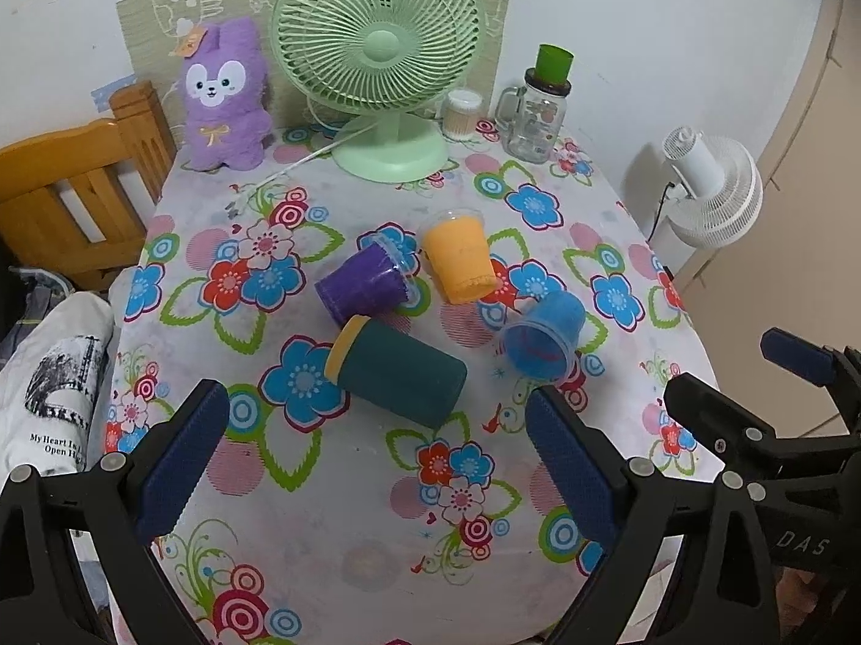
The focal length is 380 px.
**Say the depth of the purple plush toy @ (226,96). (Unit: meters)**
0.442 m

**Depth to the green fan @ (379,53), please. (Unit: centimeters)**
31.7 cm

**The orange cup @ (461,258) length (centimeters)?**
9.1 cm

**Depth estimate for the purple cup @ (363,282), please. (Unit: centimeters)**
33.9 cm

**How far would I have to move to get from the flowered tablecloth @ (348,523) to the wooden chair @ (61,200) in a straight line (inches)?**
31.4 in

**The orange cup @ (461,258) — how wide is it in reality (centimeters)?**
6.2 cm

